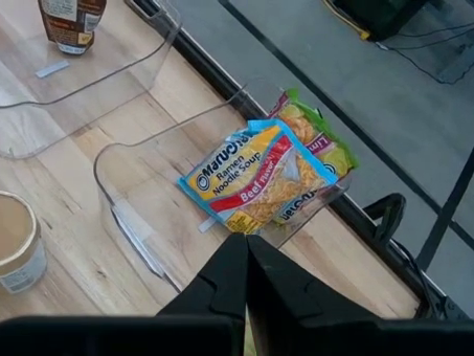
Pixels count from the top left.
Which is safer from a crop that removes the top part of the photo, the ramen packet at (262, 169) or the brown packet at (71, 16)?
the ramen packet

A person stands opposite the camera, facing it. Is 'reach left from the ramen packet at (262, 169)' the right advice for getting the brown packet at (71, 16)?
no

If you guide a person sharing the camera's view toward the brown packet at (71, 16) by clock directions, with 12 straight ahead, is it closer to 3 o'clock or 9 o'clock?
9 o'clock

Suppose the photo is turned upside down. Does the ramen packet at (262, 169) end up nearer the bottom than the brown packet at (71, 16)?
no

